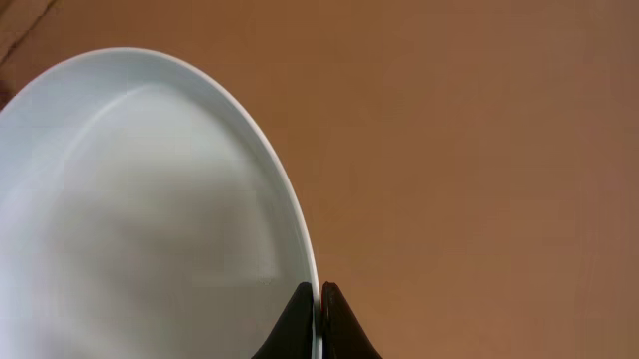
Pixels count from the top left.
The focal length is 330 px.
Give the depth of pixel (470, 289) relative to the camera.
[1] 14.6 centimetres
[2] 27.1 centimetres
2
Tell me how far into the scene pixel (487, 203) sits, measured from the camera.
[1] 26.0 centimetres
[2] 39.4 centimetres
1
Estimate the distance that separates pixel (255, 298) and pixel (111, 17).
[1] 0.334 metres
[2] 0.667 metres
1
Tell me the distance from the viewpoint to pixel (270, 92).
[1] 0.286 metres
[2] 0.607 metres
1
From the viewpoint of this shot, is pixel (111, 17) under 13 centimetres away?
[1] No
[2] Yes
1
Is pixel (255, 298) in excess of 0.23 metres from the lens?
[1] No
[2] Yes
1
